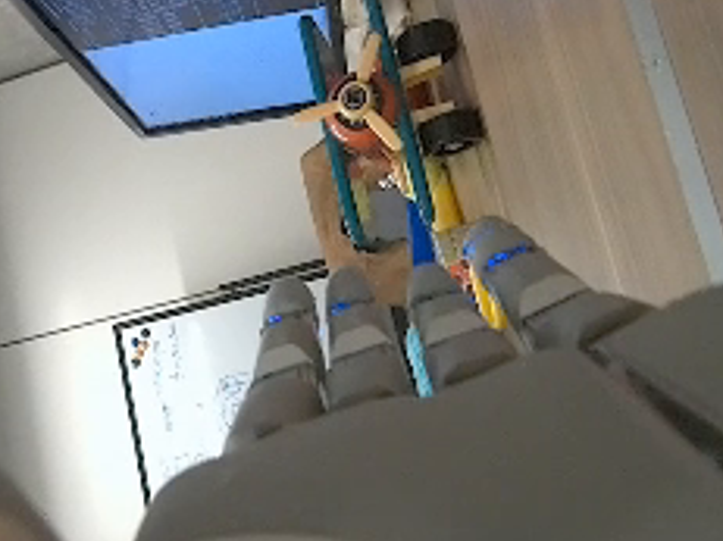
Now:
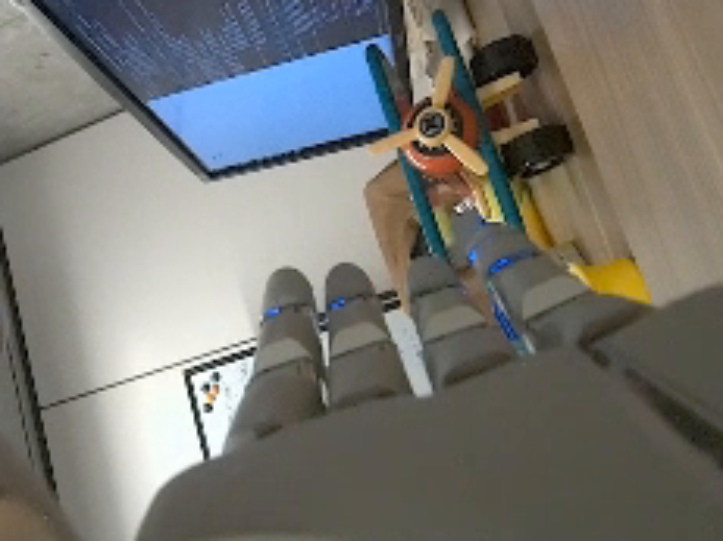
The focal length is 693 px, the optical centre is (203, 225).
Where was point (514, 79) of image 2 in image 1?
[436, 61]
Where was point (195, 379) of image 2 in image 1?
[124, 335]
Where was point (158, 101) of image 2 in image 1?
[96, 52]
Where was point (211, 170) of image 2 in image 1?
[148, 127]
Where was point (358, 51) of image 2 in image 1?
[292, 20]
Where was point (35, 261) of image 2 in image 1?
out of view
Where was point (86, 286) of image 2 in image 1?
[21, 235]
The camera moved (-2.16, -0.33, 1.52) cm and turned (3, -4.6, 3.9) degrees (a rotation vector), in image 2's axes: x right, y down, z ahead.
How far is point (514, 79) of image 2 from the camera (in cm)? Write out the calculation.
Match in image 1: (436, 61)
Lens distortion: small, but non-square pixels can throw off triangulation
Depth ≈ 68.6 cm
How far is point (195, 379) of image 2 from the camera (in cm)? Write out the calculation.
Match in image 1: (124, 335)
Lens distortion: small, but non-square pixels can throw off triangulation
Depth ≈ 211.4 cm
